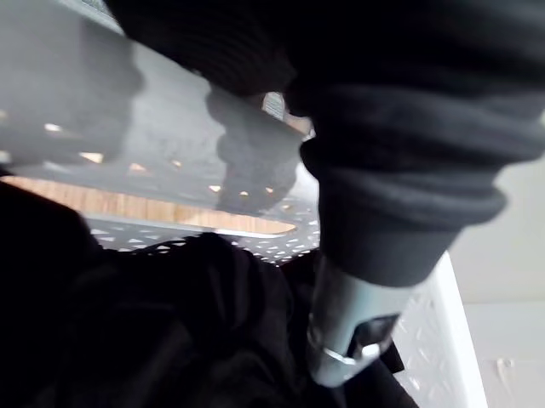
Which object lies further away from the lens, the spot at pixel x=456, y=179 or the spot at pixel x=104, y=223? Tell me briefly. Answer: That would be the spot at pixel x=104, y=223.
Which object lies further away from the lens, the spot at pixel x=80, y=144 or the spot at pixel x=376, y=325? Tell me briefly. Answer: That would be the spot at pixel x=376, y=325.
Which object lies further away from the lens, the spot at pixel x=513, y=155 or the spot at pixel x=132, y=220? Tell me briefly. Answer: That would be the spot at pixel x=132, y=220.
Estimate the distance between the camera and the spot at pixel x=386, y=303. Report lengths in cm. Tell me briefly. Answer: I'd estimate 6.8 centimetres.
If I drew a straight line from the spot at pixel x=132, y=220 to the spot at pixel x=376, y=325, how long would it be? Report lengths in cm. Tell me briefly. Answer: It's about 8.6 centimetres.
